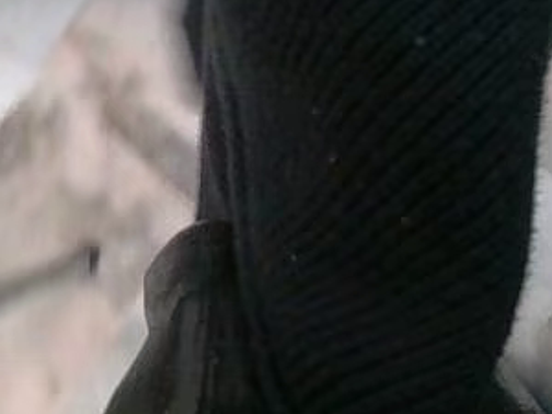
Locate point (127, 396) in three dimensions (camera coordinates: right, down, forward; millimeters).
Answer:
(-13, 17, 65)

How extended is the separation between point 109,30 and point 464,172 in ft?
3.414

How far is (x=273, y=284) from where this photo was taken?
6.3 cm

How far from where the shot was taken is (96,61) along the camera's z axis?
39.47 inches

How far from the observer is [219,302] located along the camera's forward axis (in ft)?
0.218

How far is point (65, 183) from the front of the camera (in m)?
0.895

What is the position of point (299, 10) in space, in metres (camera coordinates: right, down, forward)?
(0.002, -0.016, 0.060)

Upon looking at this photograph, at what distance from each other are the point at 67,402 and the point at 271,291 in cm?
75.0

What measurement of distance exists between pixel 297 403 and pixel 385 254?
1.4 cm

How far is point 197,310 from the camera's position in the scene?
6.6cm

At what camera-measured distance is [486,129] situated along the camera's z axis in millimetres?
57

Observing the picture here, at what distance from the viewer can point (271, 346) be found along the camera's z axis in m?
0.062

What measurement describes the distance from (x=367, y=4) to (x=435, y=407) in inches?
1.24

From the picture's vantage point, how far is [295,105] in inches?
2.42

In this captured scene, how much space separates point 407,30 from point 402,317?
22 mm

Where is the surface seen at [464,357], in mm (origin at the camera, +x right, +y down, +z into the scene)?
(14, 12, 59)

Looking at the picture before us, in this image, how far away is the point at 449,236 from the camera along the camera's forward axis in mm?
58
